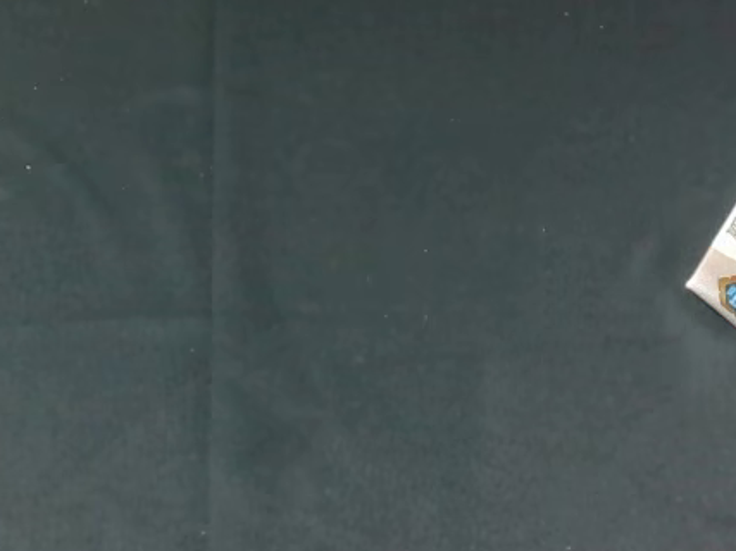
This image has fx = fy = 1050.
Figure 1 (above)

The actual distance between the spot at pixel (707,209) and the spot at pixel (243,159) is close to 18.7 centimetres.
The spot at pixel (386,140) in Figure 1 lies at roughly 43.8 centimetres from the camera.
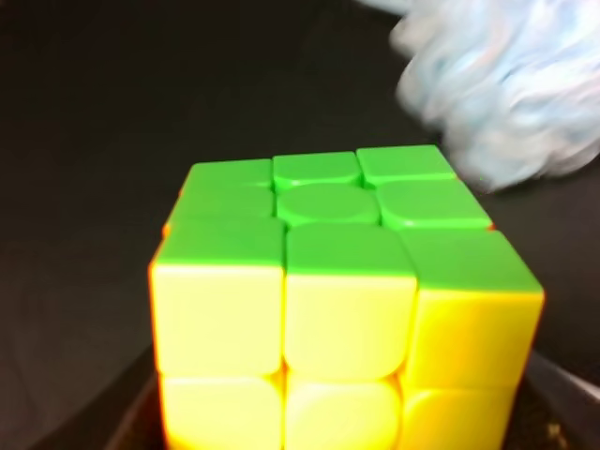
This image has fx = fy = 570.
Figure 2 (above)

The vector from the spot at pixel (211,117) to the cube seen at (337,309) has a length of 28.8 centimetres.
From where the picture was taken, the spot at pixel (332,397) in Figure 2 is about 8.2 centimetres away.
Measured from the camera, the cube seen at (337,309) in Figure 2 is 7.5 centimetres away.
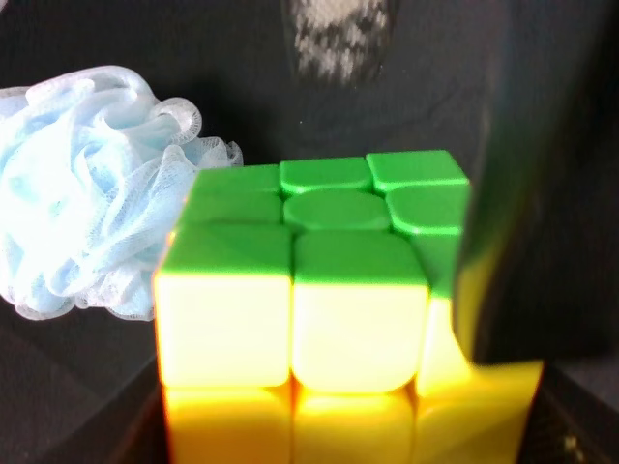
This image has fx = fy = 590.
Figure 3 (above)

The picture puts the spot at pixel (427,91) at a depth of 34.9 centimetres.
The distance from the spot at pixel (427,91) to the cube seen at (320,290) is 29.6 centimetres.
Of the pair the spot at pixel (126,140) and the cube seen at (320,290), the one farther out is the spot at pixel (126,140).
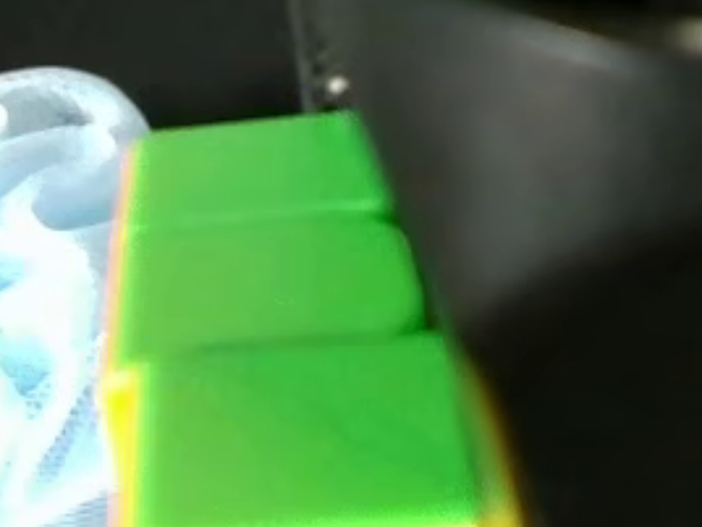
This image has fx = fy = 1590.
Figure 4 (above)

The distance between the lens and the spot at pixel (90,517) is 30.0 centimetres.
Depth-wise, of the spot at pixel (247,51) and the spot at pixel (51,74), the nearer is the spot at pixel (51,74).
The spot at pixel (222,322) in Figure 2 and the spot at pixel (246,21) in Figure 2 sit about 32.4 centimetres from each other.
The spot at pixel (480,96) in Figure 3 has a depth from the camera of 34.2 centimetres.
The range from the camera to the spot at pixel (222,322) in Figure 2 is 7.7 centimetres.
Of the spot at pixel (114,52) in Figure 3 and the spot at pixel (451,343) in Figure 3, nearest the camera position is the spot at pixel (451,343) in Figure 3.
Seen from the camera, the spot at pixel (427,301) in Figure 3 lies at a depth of 7.6 centimetres.
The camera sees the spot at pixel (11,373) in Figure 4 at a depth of 29.2 centimetres.
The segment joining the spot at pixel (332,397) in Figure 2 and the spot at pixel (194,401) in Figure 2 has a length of 2.0 centimetres.
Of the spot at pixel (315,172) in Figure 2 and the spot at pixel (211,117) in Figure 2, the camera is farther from the spot at pixel (211,117) in Figure 2.
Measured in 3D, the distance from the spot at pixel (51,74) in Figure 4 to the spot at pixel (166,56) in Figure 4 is 7.8 centimetres.
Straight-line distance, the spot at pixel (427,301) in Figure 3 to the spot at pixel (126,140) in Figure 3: 22.6 centimetres.
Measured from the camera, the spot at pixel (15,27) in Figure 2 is 34.9 centimetres away.
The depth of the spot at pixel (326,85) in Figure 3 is 36.1 centimetres.
